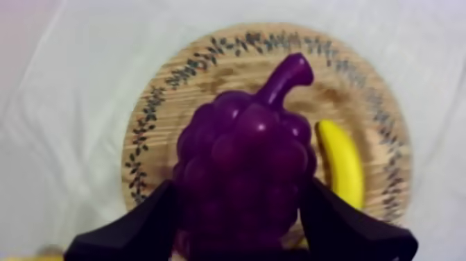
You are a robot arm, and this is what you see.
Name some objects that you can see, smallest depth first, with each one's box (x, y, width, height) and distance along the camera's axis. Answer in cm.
yellow object: [316, 120, 48, 90]; 23.8 cm
round wooden plate: [121, 24, 290, 200]; 26.5 cm

